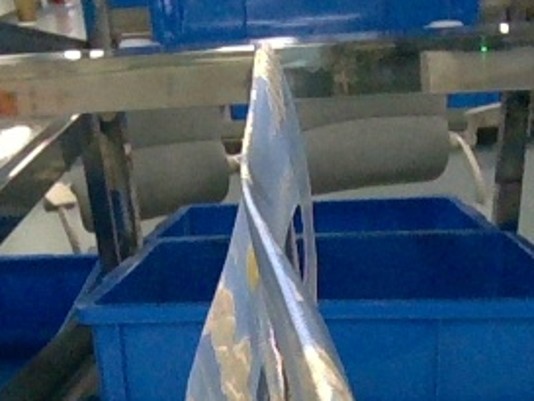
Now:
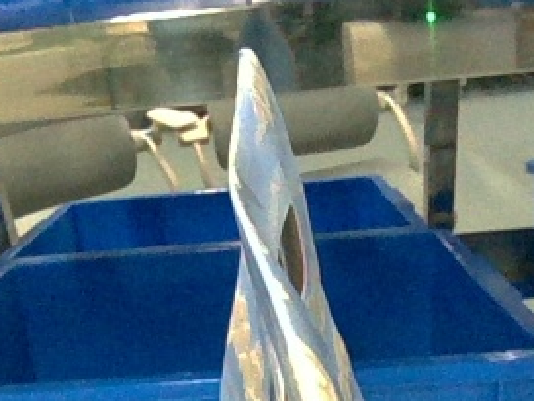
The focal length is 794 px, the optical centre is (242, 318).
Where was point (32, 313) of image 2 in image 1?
[172, 278]
